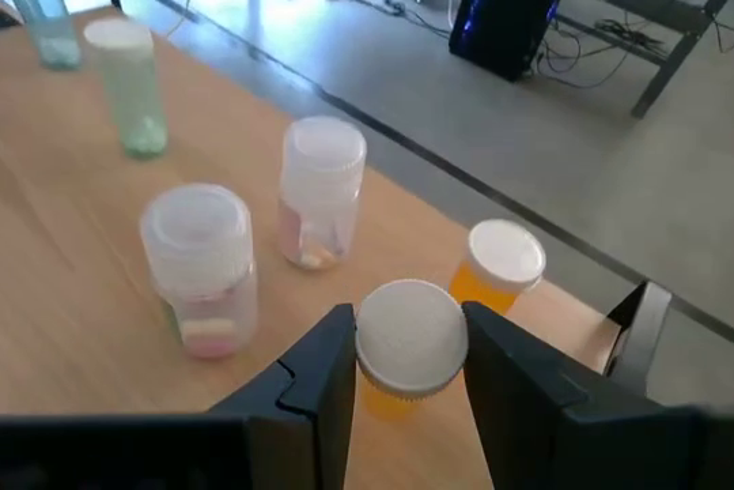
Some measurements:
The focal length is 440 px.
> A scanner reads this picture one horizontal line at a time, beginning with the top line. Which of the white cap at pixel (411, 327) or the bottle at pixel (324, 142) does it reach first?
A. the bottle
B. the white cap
A
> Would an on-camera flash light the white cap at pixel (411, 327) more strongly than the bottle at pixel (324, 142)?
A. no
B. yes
B
